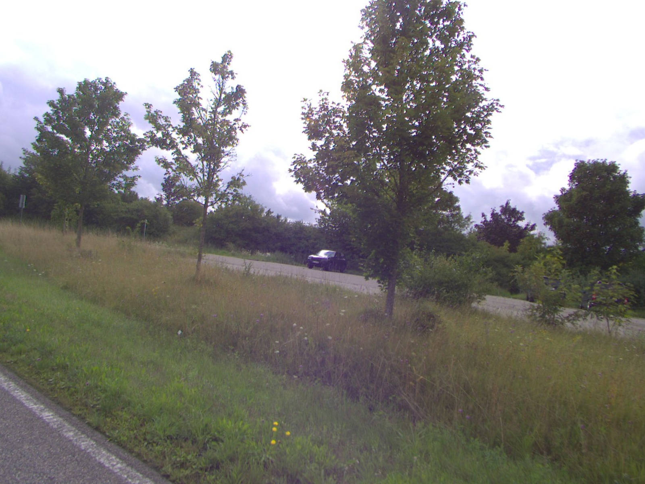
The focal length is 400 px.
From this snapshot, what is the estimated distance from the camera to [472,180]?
849 centimetres

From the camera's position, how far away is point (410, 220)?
26.3 ft

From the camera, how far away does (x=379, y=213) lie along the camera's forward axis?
25.3 ft

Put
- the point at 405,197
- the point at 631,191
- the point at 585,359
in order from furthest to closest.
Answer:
the point at 631,191
the point at 405,197
the point at 585,359

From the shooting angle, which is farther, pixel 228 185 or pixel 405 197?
pixel 228 185

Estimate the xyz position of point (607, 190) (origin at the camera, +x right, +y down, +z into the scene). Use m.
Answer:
(21.02, -3.62, 30.27)

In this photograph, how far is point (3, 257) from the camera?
44.6ft

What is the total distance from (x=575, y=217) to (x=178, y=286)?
32.2 m

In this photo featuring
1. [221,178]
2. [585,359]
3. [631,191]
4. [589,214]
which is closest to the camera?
[585,359]

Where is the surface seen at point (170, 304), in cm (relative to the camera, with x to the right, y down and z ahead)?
(-317, 125, 812)

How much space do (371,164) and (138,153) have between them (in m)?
14.0

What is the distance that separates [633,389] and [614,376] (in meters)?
0.38

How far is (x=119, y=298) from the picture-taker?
8.82 meters

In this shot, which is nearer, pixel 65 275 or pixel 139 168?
pixel 65 275

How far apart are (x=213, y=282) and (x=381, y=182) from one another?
572 centimetres

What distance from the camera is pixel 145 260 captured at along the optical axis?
16.1 m

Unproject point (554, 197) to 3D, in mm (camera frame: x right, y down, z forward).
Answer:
(19765, -3673, 34919)

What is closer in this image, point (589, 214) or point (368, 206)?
point (368, 206)

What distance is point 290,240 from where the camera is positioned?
131 feet

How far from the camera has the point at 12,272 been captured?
35.4ft

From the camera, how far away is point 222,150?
1273 cm

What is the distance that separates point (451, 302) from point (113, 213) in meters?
39.4

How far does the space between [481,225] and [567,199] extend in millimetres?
11526
